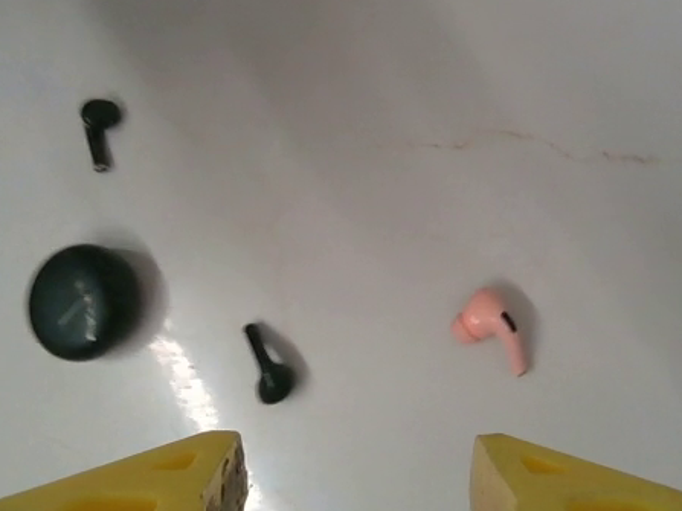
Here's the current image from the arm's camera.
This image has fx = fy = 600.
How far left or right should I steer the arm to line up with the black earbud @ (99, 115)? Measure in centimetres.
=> left 11.5 centimetres
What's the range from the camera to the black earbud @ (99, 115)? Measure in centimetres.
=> 26.6 centimetres
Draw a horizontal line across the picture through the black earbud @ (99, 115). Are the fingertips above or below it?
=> below
